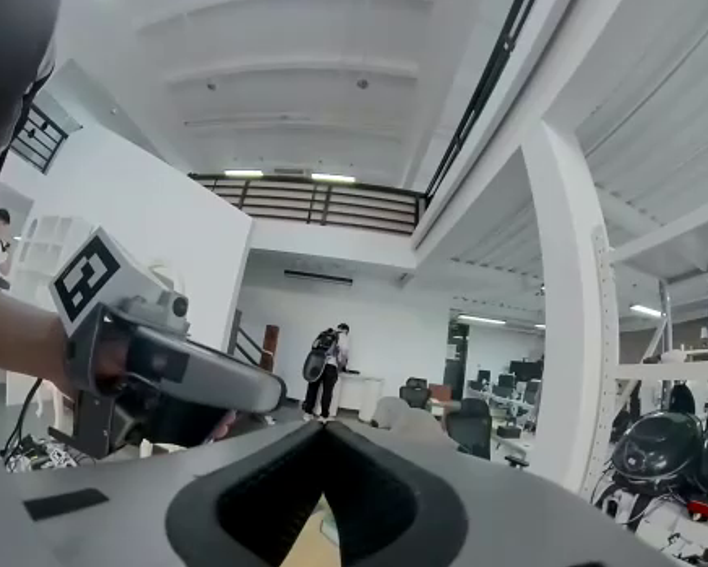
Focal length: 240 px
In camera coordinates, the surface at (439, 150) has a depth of 4.7 meters.
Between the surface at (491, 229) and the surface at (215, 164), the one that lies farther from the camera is the surface at (215, 164).
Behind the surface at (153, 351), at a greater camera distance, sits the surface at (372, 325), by 4.1 meters.
